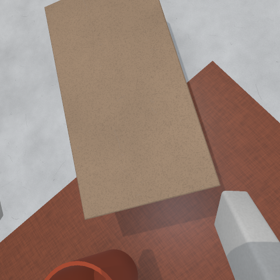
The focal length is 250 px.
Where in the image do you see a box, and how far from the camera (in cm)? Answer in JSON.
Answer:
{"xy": [126, 105], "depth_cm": 21.0}

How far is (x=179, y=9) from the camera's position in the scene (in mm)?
300

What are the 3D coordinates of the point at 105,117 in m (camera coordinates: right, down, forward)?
(-0.030, -0.019, 0.212)

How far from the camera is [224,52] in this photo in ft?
0.913

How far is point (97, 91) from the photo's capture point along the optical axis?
219 millimetres

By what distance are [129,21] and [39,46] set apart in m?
0.173

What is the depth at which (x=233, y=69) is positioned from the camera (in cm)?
27.3

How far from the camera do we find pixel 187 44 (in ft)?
0.951

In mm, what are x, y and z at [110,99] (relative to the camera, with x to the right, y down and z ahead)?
(-26, -35, 214)

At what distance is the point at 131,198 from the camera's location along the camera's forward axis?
0.194m

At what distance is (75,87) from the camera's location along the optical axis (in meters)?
0.224

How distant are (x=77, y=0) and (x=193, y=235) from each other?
0.262 meters

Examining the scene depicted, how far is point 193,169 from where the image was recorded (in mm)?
188
